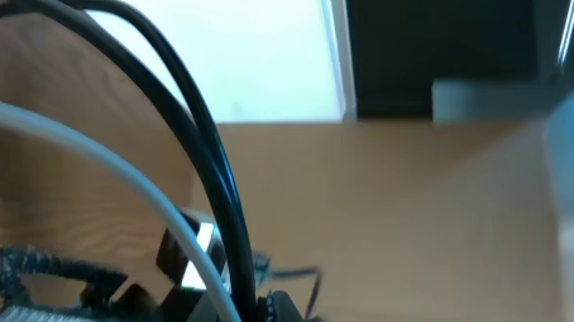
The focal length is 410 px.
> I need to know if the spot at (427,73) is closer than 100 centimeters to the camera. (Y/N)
Y
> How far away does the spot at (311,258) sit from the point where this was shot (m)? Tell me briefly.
The spot at (311,258) is at a depth of 0.899 meters.
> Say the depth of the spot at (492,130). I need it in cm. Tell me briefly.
Along the camera's viewing axis, the spot at (492,130) is 91.5 centimeters out.
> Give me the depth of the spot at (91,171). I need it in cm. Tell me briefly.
Measured from the camera, the spot at (91,171) is 62.1 centimeters away.
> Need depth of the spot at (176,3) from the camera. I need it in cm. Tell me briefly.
The spot at (176,3) is at a depth of 58.8 centimeters.
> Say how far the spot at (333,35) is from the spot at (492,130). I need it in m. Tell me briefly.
The spot at (492,130) lies at a distance from the spot at (333,35) of about 0.457 meters.
